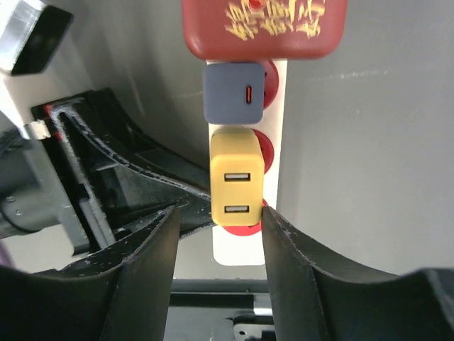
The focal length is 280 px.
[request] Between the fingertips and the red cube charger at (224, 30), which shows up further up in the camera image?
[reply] In the camera image, the red cube charger at (224, 30) appears further up.
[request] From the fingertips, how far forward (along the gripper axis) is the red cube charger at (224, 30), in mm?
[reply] About 21 millimeters along the axis.
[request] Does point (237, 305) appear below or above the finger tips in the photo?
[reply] In the photo, point (237, 305) is below the finger tips.
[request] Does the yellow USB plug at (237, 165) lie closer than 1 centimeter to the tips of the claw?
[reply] nope
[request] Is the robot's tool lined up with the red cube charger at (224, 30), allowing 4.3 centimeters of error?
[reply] nope
